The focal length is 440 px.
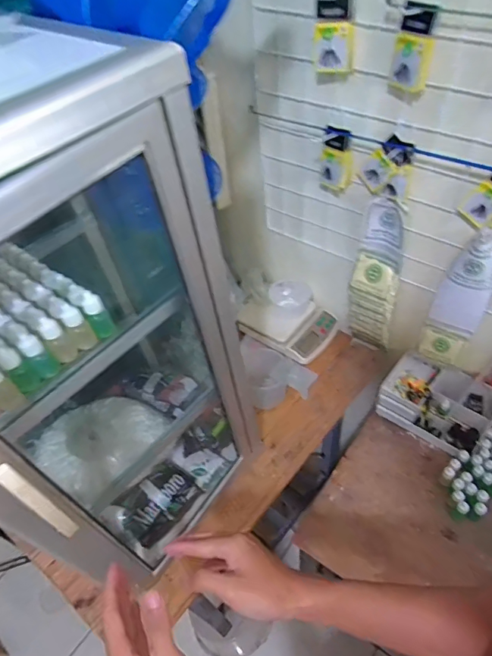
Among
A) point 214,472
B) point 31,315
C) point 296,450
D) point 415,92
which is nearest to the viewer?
point 31,315

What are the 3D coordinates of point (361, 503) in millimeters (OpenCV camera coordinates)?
(236, 362, 859)

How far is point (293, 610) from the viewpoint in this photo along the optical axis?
0.415 m

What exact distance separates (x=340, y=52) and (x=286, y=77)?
0.414 feet

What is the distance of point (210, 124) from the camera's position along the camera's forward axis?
908 millimetres

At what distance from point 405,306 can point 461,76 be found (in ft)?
1.403

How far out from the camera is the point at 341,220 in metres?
0.897

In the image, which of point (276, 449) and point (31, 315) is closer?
point (31, 315)

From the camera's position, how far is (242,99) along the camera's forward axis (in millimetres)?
844

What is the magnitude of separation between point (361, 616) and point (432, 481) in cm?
53.0

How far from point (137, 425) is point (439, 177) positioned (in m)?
0.641

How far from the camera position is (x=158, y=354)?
34.72 inches

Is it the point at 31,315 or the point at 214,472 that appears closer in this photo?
the point at 31,315

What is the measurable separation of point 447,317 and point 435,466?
31.8 centimetres

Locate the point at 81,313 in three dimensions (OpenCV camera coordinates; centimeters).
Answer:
(-16.7, -1.2, 46.5)

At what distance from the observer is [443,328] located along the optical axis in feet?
2.841

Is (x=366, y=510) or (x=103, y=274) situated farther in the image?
(x=366, y=510)

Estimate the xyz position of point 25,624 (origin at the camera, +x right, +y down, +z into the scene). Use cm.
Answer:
(-71.4, 96.5, 138.9)

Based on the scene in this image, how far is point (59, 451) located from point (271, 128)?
686mm

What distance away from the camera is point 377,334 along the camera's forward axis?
97.3 cm

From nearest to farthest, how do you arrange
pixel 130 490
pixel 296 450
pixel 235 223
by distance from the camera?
pixel 130 490 < pixel 296 450 < pixel 235 223

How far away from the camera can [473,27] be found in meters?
0.573

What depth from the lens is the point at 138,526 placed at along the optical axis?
0.707m
